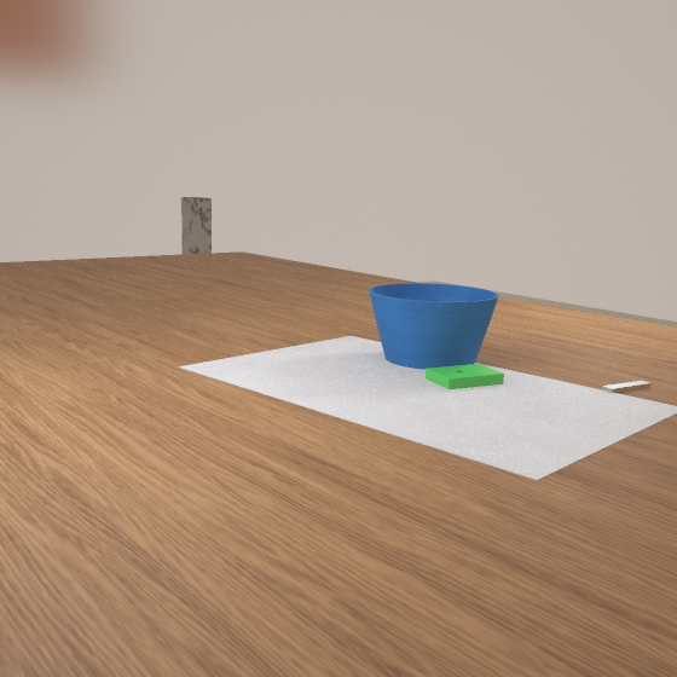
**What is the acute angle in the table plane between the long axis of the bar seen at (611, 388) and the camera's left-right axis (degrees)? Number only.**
29

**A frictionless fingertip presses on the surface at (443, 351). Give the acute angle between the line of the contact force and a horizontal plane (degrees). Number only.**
16

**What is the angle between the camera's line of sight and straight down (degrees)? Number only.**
78

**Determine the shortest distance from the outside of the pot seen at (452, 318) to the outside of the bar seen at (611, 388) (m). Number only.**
0.156

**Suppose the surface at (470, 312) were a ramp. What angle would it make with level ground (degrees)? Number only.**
76

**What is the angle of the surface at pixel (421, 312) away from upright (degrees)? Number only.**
14

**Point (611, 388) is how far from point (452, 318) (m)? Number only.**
0.192

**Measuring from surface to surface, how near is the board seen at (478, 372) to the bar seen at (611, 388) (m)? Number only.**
0.109

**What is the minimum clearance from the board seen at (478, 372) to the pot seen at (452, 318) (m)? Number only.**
0.023

